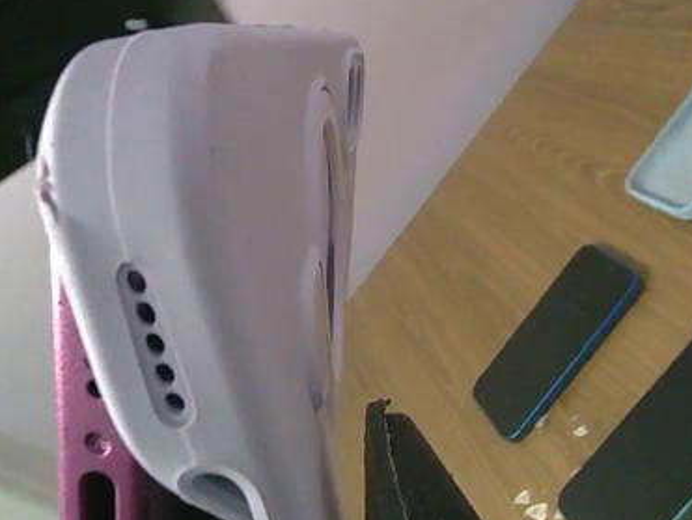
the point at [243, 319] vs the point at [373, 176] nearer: the point at [243, 319]
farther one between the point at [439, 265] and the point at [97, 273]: the point at [439, 265]
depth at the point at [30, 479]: 0.531 meters
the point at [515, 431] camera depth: 0.513 meters
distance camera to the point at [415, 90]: 0.820 meters
